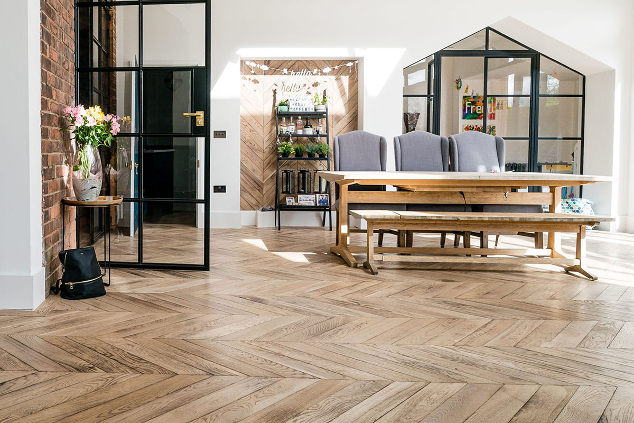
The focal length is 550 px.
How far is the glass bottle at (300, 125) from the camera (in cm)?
723.4
